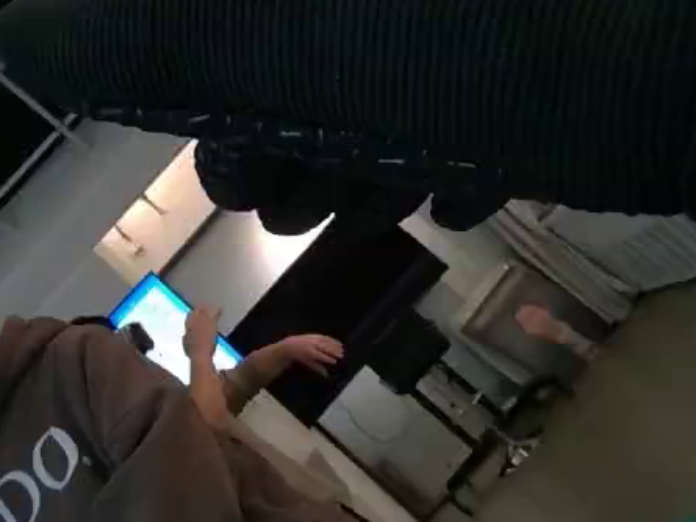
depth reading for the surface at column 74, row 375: 653 mm.
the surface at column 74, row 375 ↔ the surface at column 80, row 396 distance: 26 mm.
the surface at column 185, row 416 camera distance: 617 mm.
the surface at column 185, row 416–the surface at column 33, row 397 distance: 180 mm.
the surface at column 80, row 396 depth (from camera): 640 mm.
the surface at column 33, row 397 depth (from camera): 650 mm.
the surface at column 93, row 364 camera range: 662 mm.
